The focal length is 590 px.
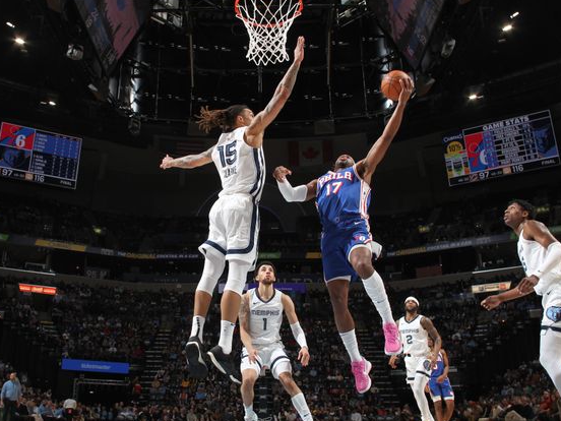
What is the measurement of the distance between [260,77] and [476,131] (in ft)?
39.0

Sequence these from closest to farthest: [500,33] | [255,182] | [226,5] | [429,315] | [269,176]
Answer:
[255,182] → [226,5] → [500,33] → [429,315] → [269,176]

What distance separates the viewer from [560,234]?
30469 millimetres

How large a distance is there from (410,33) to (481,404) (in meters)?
12.7

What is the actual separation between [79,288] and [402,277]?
62.4ft

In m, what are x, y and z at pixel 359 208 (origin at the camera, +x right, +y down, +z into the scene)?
(0.87, -0.02, 6.53)

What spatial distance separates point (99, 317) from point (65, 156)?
28.0 feet

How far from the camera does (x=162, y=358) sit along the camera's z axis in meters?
27.4

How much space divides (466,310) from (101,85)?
2057cm

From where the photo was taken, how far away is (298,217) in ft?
124

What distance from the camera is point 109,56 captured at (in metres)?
17.3

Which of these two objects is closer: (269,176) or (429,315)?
(429,315)

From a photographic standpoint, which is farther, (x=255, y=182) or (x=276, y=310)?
(x=276, y=310)

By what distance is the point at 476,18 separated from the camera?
63.6 feet

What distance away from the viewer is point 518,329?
968 inches

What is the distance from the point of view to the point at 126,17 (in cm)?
1720

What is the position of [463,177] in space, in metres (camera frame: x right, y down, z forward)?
(9.25, -1.68, 30.16)

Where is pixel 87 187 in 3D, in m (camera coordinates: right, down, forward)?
(-12.00, -1.42, 35.79)

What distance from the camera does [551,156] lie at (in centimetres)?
2827

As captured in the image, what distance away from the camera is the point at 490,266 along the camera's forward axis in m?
31.9

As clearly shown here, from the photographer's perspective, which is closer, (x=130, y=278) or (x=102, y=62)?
(x=102, y=62)

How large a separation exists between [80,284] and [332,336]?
15.1 metres

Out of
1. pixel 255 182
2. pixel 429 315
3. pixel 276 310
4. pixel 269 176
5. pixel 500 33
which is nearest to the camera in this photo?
pixel 255 182
